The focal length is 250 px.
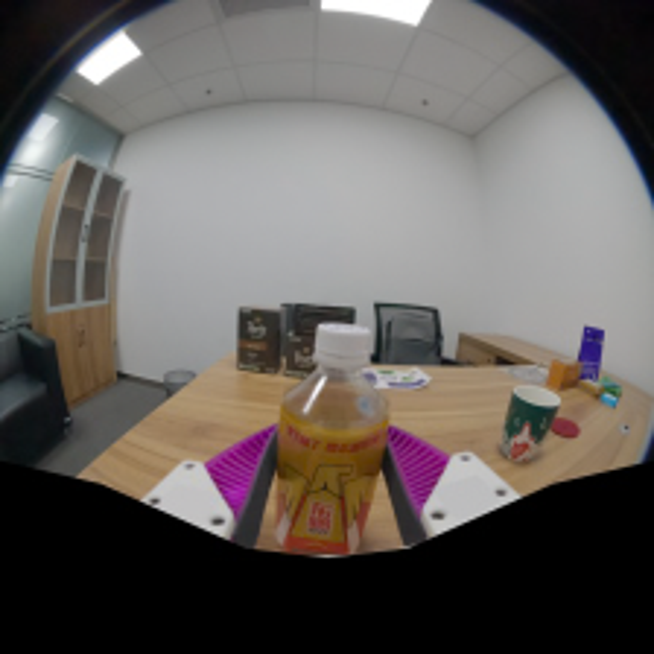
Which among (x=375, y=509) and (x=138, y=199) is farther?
(x=138, y=199)

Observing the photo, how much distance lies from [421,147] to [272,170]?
4.015ft

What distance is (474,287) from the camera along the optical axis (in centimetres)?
178.6

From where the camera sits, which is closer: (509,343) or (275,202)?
(509,343)

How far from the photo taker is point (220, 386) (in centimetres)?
46.2

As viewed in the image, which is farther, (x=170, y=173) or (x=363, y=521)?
(x=170, y=173)

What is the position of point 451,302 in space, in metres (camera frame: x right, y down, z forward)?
(0.934, -0.179, 1.787)

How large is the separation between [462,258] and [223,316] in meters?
1.850

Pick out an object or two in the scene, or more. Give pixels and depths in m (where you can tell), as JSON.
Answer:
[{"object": "white paper cup", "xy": [526, 421], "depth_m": 0.227}, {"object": "black sofa", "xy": [27, 389]}, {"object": "clear plastic bottle", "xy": [334, 439]}, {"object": "black office chair", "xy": [410, 331], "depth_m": 1.301}, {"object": "wooden table", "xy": [176, 418], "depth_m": 0.319}, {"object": "wooden cabinet", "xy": [80, 278]}]

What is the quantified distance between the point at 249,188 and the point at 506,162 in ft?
6.528

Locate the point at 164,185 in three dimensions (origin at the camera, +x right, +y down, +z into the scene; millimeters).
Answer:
(-1324, -1134, 1495)

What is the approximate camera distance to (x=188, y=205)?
1.549m

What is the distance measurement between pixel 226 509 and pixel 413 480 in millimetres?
72

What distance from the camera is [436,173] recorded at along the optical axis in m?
1.649

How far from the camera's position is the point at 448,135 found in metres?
1.603

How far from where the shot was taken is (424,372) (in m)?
0.670

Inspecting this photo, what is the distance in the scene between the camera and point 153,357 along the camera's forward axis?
169.8 cm

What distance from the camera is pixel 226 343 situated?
67.84 inches
